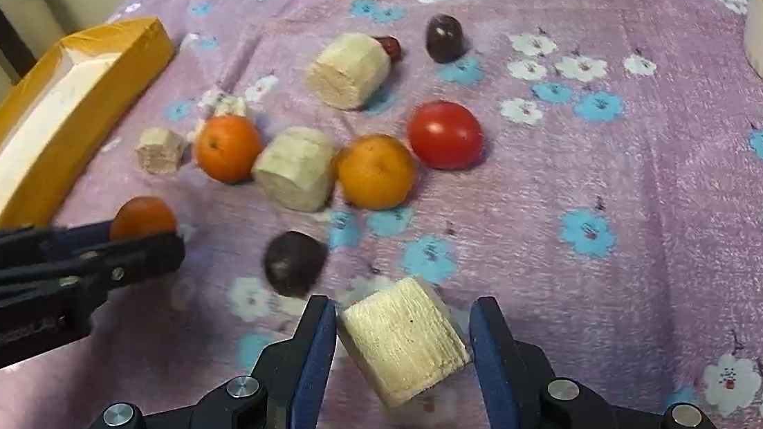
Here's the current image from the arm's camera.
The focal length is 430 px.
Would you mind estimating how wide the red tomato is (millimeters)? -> 31 mm
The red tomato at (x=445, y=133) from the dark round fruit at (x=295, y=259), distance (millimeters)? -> 78 mm
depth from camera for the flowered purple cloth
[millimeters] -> 141 mm
